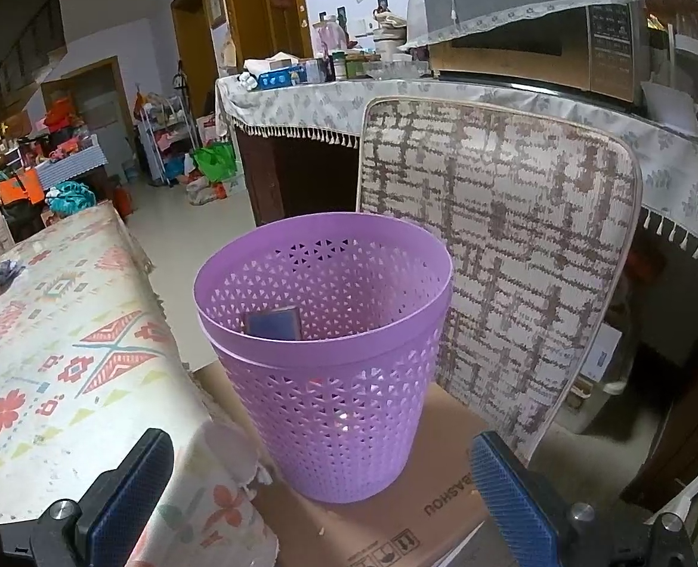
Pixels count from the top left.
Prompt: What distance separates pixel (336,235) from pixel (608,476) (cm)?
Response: 105.3

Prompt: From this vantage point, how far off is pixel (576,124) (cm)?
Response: 31.7

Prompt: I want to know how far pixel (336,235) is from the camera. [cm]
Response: 39.0

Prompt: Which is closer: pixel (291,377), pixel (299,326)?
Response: pixel (291,377)

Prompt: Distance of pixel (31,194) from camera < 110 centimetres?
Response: no

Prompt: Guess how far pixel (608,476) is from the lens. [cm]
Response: 76.4

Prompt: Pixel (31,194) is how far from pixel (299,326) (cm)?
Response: 296.8

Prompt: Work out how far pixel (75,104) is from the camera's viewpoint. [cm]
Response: 338.3

